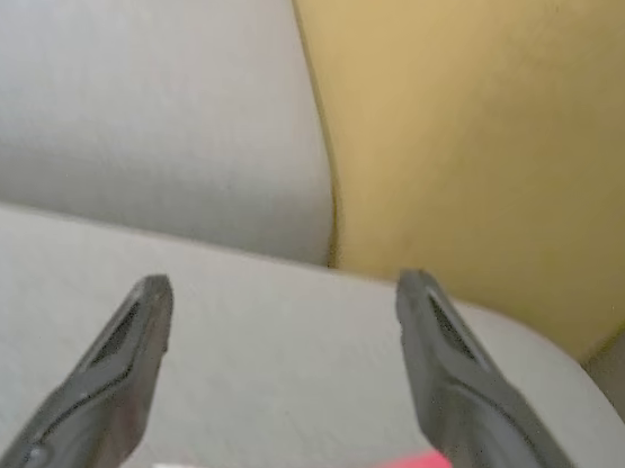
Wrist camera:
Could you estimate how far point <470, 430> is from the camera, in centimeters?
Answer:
7.7
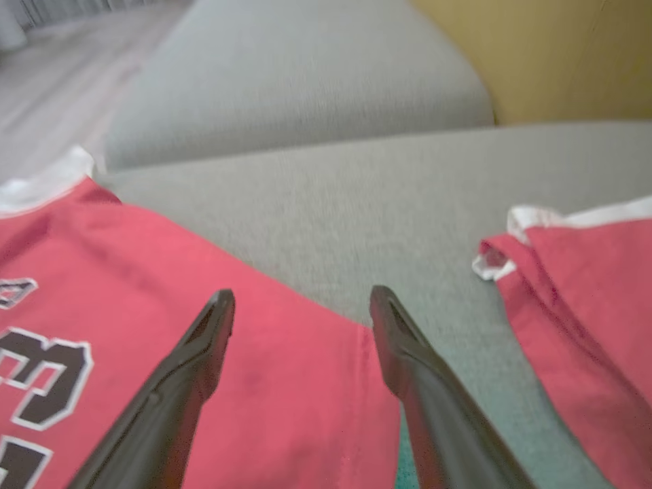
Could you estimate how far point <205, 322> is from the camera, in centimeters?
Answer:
9.1
